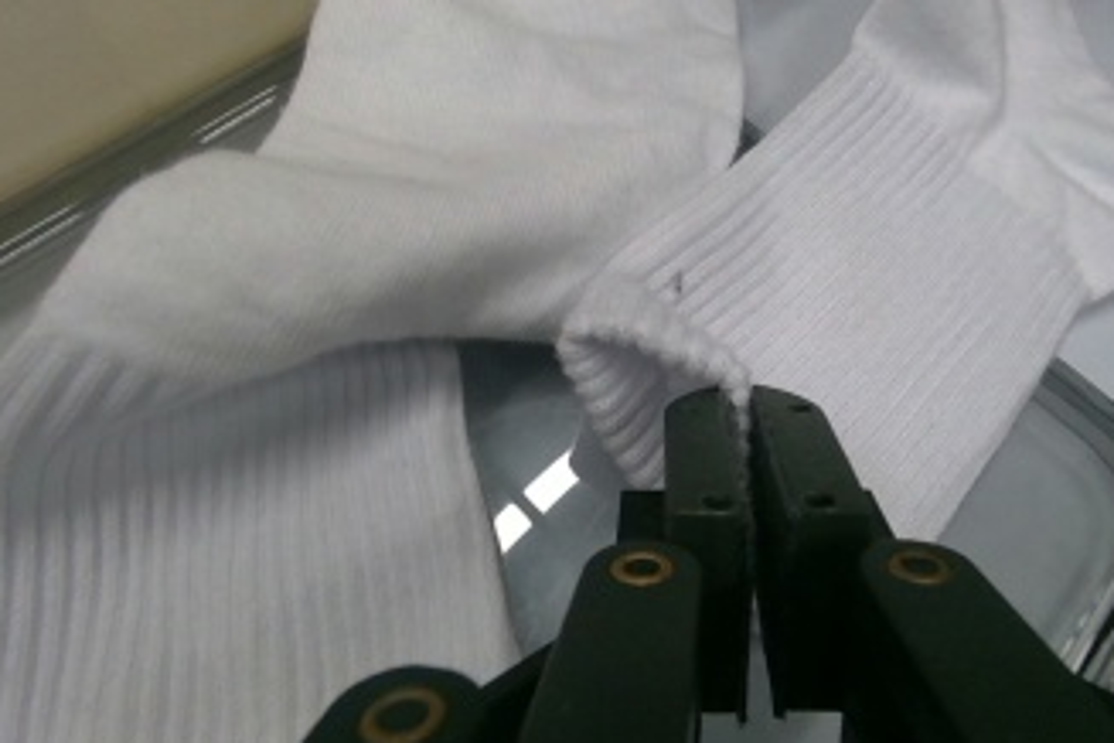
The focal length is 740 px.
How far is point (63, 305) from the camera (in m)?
0.07
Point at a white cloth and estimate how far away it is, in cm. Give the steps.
Location: (873, 274)
Edge pixels: (757, 148), (1015, 410)
Apparent size = sqrt((1015 - 757)**2 + (410 - 148)**2) = 368 px
Physical size ~ 6.5 cm
Distance = focal length * physical size / apparent size = 740 * 6.5 / 368 = 13.1 cm
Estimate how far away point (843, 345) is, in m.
0.12
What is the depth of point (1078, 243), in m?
0.15
